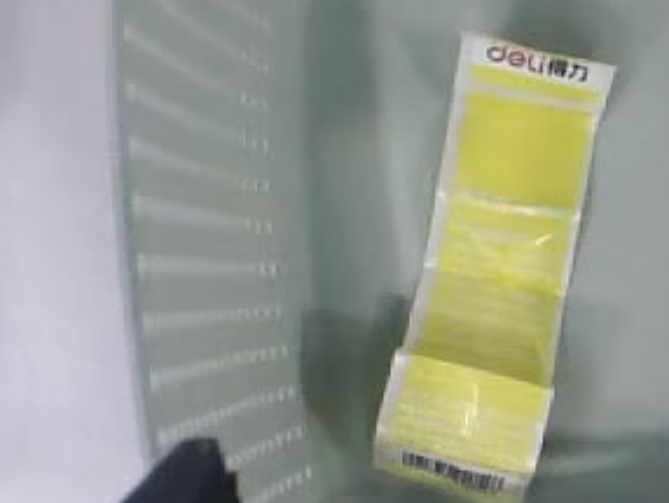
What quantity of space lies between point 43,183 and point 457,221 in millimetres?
111

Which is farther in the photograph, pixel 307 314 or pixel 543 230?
pixel 307 314

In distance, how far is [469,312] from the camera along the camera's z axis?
276 mm

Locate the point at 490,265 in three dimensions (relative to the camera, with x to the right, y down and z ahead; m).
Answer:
(0.037, 0.003, 0.275)

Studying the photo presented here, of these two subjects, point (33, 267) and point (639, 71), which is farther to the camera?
point (33, 267)

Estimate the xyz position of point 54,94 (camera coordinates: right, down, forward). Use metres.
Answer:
(-0.073, -0.041, 0.312)

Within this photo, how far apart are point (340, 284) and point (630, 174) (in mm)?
80

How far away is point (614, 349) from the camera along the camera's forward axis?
11.33 inches

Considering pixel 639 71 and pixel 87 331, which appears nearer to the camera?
pixel 639 71

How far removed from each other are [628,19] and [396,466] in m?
0.127

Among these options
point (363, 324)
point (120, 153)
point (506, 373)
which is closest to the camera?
point (120, 153)

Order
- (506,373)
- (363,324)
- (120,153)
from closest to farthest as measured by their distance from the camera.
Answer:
(120,153), (506,373), (363,324)

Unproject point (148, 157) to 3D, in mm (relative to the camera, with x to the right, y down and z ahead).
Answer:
(-37, -19, 238)

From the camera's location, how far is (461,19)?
0.961ft

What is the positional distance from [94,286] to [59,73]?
0.186ft

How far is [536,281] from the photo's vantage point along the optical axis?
27.1 cm

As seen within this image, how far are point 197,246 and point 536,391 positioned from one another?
86 mm

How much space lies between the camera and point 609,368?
0.288 m

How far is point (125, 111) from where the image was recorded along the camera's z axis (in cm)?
22.9

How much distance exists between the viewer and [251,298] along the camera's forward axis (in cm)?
28.1

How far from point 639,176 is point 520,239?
4.0 cm

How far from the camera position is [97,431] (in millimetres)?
309

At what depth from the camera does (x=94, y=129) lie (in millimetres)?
310
